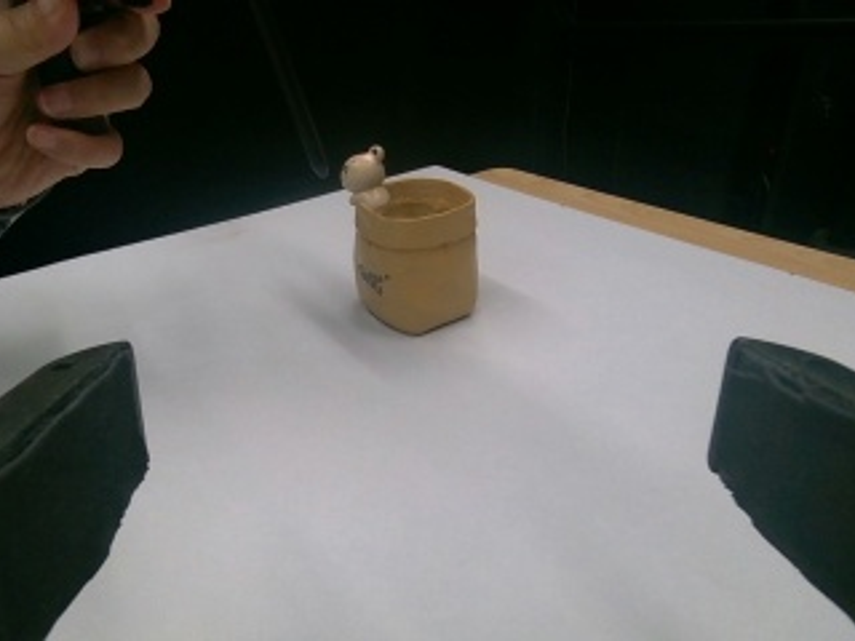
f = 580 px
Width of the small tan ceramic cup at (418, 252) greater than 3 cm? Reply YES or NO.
YES
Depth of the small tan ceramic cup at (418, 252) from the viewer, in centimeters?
The small tan ceramic cup at (418, 252) sits about 33.4 cm away.
